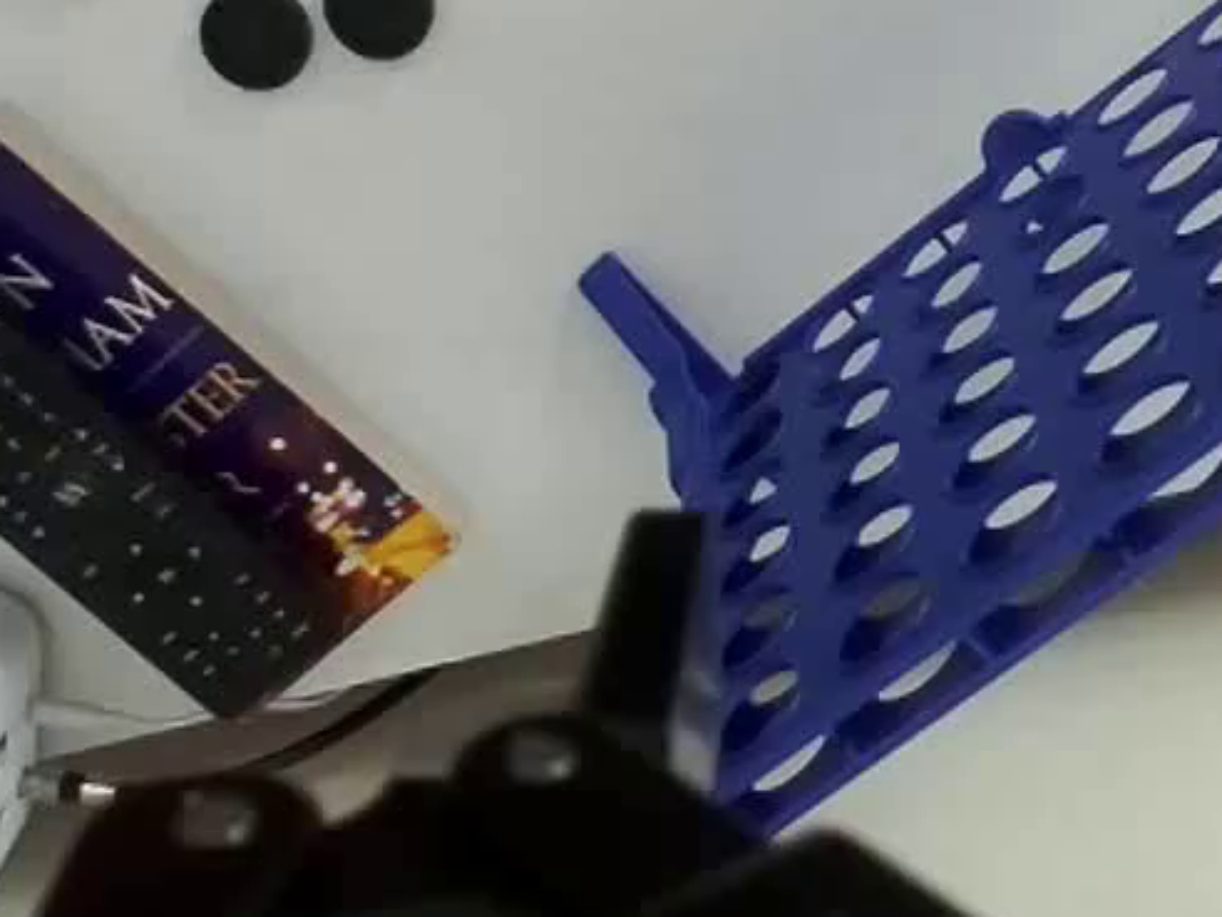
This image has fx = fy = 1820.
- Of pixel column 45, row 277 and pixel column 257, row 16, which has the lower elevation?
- pixel column 257, row 16
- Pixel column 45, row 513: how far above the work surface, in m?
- 0.055 meters
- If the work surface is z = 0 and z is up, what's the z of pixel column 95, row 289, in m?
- 0.029 meters
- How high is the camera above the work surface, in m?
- 0.547 meters
